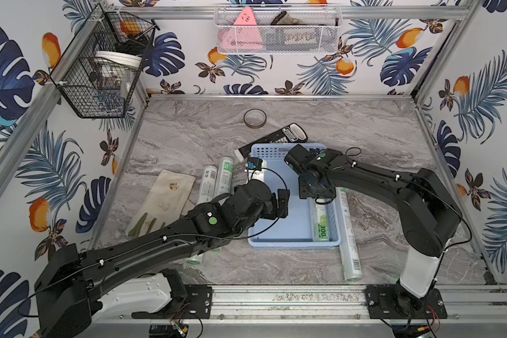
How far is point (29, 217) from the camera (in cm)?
67.2
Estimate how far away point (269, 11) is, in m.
0.928
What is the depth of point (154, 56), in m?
1.136
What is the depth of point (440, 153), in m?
1.121
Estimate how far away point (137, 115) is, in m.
1.226
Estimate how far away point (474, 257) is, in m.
0.841
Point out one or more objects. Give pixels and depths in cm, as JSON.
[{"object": "brown item in mesh basket", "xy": [283, 18], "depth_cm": 91.6}, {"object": "white bowl in wire basket", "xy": [104, 61], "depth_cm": 79.4}, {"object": "pink triangular item", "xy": [245, 35], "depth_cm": 88.6}, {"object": "aluminium front base rail", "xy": [480, 302], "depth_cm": 77.4}]
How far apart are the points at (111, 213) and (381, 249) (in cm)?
84.4
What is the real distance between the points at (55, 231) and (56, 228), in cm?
0.8
